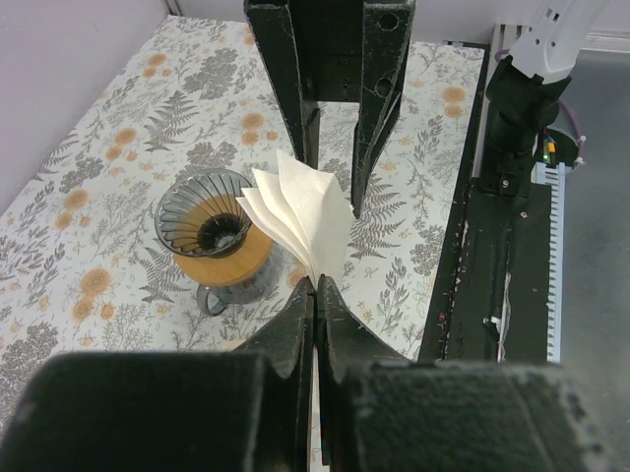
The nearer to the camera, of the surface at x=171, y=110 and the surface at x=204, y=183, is the surface at x=204, y=183.
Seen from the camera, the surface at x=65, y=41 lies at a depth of 0.69 m.
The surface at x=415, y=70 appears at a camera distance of 0.71 m.
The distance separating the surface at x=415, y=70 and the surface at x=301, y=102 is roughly 0.59 m.
